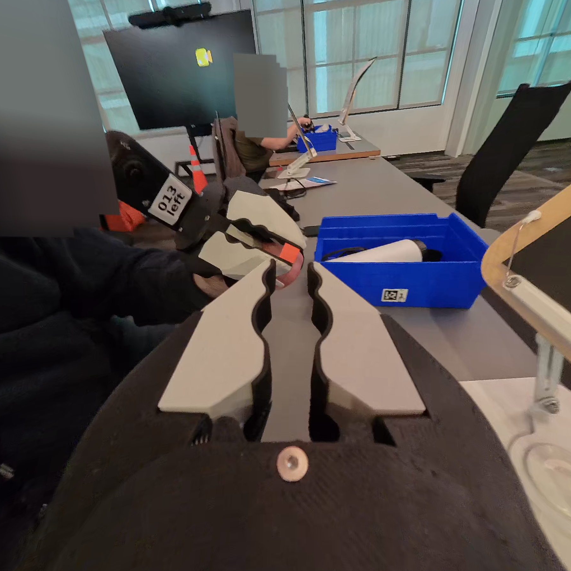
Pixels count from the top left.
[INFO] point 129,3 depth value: 376.6 centimetres
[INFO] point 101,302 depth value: 39.6 centimetres
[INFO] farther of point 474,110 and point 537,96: Point 474,110
